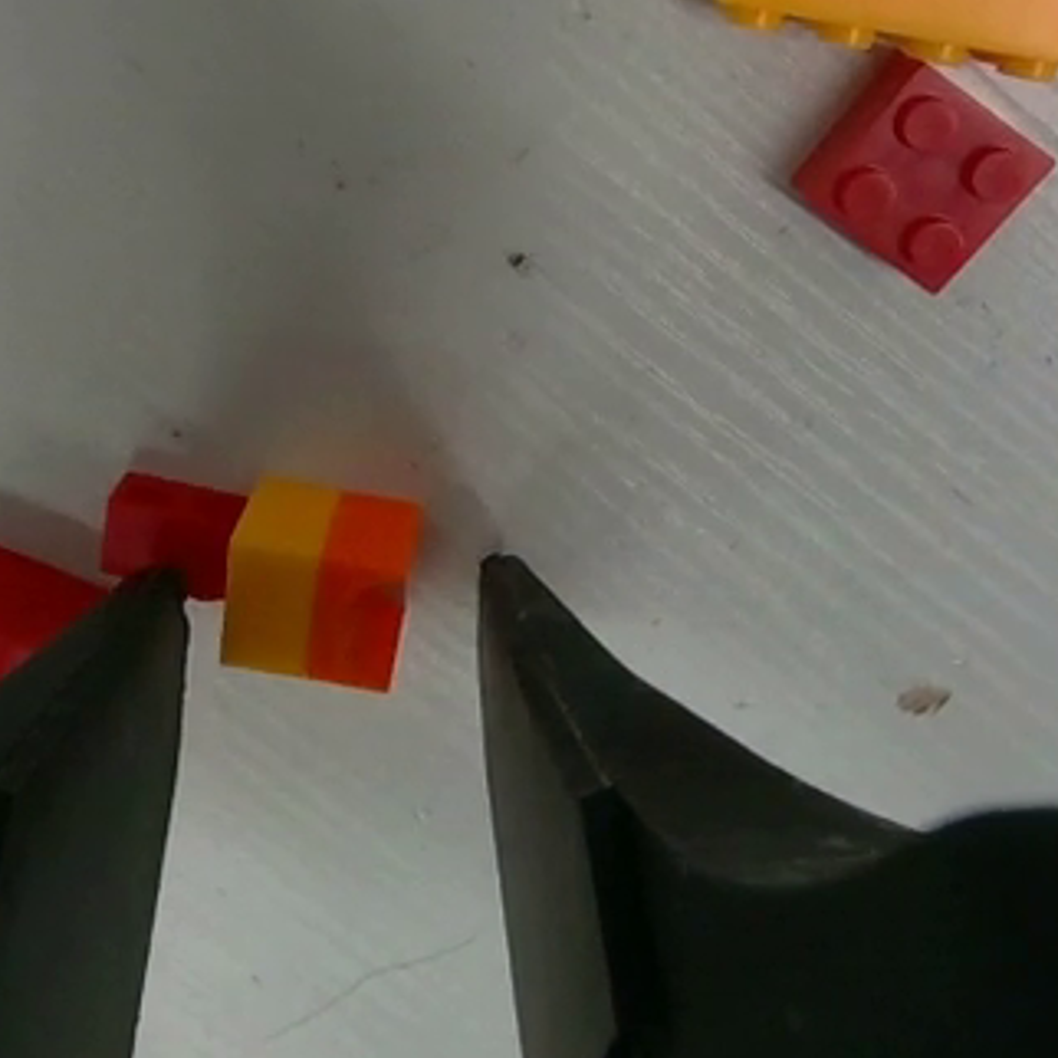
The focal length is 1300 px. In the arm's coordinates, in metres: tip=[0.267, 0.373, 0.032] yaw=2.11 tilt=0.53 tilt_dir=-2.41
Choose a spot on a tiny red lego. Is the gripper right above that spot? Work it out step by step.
Tiny red lego: pixel (921, 172)
Going straight down, the gripper lands at: (332, 587)
Gap right in the image ≈ 0.058 m
Gap up in the image ≈ 0.049 m
Image right, in the arm's axes = (cos(yaw), sin(yaw)) = (cos(2.11), sin(2.11)) = (-0.513, 0.858)
Image up, in the arm's axes = (-sin(yaw), cos(yaw)) = (-0.858, -0.513)
Move = gap right * image right + gap up * image up = 0.058 * (-0.513, 0.858) + 0.049 * (-0.858, -0.513) = (-0.072, 0.025) m
Target = tip + move = (0.267, 0.373) + (-0.072, 0.025) = (0.195, 0.398) m
Length of the move = sqrt((-0.072)^2 + 0.025^2) = 0.076 m
Lined up (within 0.02 m)? 0.076 >= 0.02, so no
